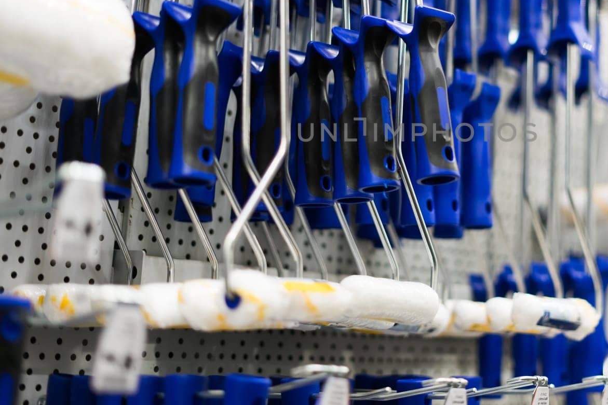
Q: Compute the norm of the vector from the chrome metal rod @ (153, 223) to the spot at pixel (8, 133). Measure in inches. Round it. Leave out the unit.
A: 5
Q: From where the camera stands, is the price tag @ (78, 214) or the blue plastic handle @ (185, 91) closer?
A: price tag
Q: how far away is the chrome metal rod @ (153, 223) from the camera in this shot
Measure in inches. Round it. Leave out the unit.
A: 38
Q: Give an estimate of the distance between the price tag @ (78, 214) and the blue plastic handle @ (185, 91). Measure in inches. Round it. Leave out the unit.
A: 6
Q: Depth of the spot at pixel (8, 133) from the viewer? Measure in inches. Round it. Leave out the unit.
A: 39
Q: At what distance from the camera does the spot at pixel (369, 124) appear? Measure in inches. Round it. Leave out the unit.
A: 37
Q: What depth would a depth sensor at the camera report for the spot at pixel (451, 312)? Measure in inches. Round it. Leave out the unit.
A: 42
Q: Find the real distance, not the image one, between the spot at pixel (374, 32) and the spot at pixel (451, 312). Measure in inches. Round it. Leave out the unit.
A: 9
